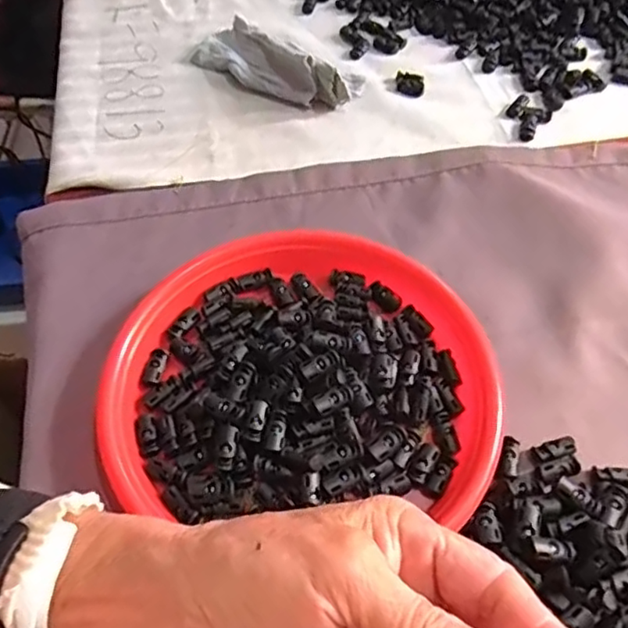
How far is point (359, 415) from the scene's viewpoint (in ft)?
1.329

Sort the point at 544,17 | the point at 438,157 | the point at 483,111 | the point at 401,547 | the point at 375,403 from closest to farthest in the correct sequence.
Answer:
1. the point at 401,547
2. the point at 375,403
3. the point at 438,157
4. the point at 483,111
5. the point at 544,17

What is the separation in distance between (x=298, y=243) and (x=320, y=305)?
0.057 metres

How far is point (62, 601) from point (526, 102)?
57.6 cm

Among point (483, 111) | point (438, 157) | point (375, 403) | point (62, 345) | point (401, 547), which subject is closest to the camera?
point (401, 547)

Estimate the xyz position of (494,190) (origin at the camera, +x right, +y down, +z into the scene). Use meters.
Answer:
(0.154, -0.105, 0.524)

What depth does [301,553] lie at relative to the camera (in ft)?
0.586

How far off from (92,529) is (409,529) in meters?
0.112

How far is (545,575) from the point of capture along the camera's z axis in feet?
1.111

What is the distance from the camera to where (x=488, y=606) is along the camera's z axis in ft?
0.610

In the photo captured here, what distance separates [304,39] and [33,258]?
37.6 centimetres

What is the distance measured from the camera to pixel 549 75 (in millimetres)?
623

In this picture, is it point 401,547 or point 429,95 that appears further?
point 429,95

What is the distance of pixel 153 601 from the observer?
197mm

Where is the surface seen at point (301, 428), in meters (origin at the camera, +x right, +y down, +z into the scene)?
(-0.008, 0.073, 0.393)

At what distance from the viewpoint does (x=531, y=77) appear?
62.3 cm

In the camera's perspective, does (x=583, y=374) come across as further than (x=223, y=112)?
No

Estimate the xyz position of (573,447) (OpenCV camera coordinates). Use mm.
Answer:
(168, 87, 400)

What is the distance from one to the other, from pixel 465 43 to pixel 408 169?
0.211m

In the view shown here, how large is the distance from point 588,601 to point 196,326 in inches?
11.76

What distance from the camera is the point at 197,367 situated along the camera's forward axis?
426mm

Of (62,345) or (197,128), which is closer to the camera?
(62,345)

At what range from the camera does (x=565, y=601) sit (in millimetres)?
324
